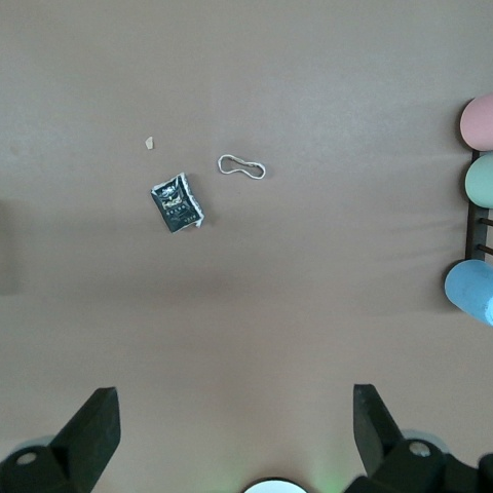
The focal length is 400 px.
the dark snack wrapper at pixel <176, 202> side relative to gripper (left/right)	left
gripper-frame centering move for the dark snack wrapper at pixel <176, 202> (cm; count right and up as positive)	[-11.1, 7.7]
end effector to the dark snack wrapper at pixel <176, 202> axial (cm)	42.4
